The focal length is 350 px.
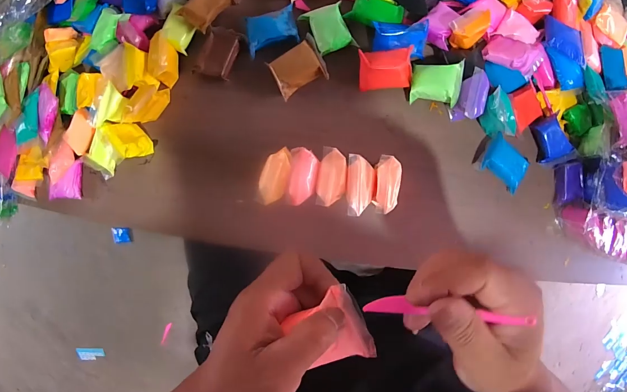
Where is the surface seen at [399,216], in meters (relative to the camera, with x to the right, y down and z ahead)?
(0.094, 0.022, 0.370)

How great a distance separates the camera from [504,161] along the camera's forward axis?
33.7 centimetres

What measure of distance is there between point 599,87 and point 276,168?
412mm

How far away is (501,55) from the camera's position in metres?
0.32

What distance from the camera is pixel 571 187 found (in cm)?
33.4

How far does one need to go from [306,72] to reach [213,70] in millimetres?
101

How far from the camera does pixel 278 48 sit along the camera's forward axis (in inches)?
13.78

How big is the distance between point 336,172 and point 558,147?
26.7cm

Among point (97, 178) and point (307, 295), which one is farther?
point (97, 178)

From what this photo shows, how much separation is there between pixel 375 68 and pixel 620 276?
0.48m

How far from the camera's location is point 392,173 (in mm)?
312

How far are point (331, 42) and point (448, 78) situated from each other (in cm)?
12.6

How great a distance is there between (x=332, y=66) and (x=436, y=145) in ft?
0.46

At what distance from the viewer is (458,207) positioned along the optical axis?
363 millimetres

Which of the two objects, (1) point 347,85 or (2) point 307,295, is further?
(1) point 347,85

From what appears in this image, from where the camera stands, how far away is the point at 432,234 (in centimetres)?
36.5

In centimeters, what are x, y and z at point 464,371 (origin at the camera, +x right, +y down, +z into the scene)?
(9.4, 10.9, 18.1)

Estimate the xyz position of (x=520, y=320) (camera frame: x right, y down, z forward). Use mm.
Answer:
(120, 71, 165)

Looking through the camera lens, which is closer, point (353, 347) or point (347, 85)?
point (353, 347)

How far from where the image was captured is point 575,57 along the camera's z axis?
0.30 metres

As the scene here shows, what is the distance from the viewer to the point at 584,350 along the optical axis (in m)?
1.02
